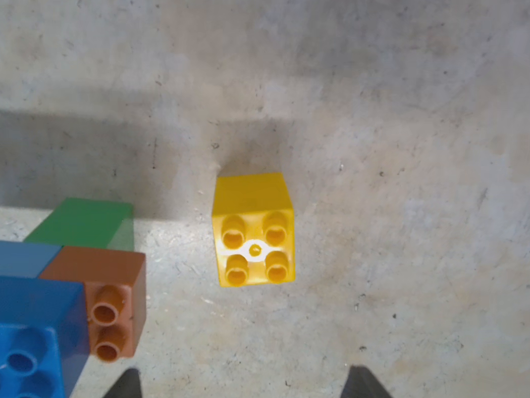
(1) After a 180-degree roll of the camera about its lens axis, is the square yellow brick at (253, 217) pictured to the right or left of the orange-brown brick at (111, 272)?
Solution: left
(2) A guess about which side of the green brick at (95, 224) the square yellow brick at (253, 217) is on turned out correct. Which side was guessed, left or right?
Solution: right
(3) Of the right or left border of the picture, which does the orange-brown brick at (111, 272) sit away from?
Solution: right
